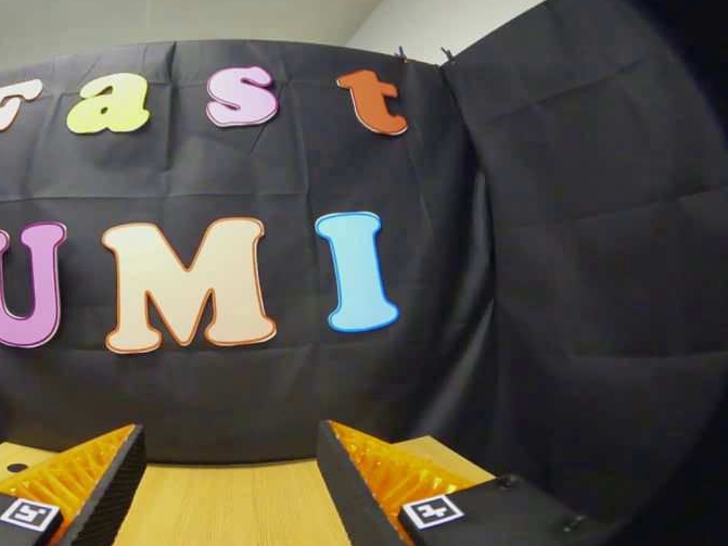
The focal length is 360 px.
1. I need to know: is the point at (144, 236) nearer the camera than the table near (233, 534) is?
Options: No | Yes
No
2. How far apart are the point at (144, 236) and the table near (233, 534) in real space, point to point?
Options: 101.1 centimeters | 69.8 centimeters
69.8 centimeters
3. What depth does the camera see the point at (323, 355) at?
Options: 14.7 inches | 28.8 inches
28.8 inches
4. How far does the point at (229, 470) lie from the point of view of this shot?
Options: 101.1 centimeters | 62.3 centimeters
62.3 centimeters
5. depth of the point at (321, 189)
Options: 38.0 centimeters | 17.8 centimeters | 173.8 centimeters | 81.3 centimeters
81.3 centimeters
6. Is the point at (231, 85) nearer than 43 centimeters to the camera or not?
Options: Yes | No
No
